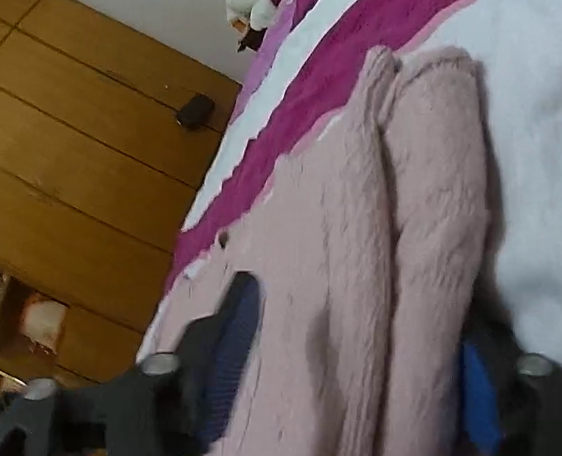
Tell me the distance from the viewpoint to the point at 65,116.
~204.5 cm
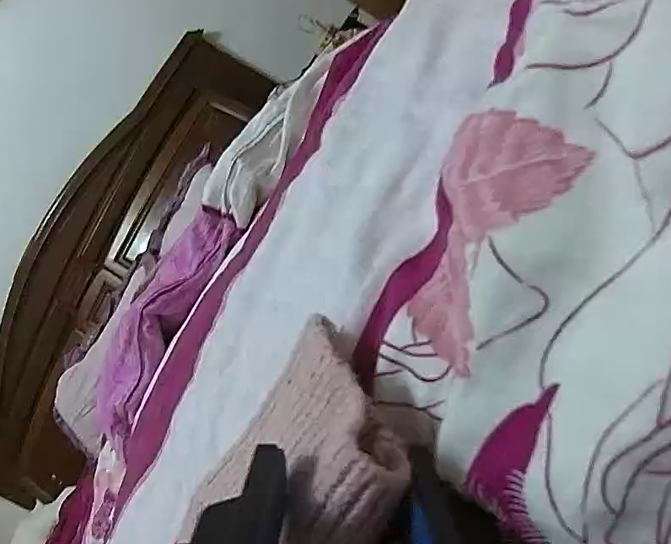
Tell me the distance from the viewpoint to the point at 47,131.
~171.0 cm
